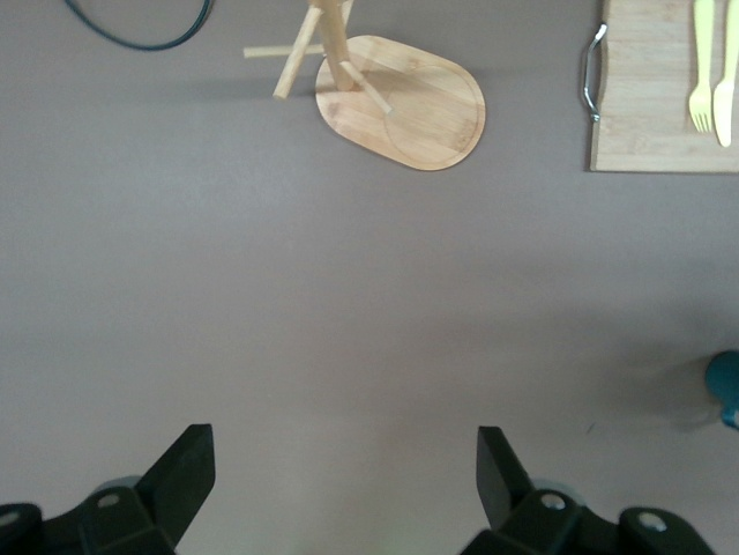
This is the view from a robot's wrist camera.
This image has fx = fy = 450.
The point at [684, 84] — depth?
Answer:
55.1 centimetres
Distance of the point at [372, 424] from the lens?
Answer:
63.8 centimetres
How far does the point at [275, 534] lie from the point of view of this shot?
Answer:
66.5 centimetres
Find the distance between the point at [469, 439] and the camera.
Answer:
64.0 centimetres
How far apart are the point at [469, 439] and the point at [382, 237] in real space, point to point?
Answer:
31.4 centimetres
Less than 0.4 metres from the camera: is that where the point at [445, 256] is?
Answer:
Nope
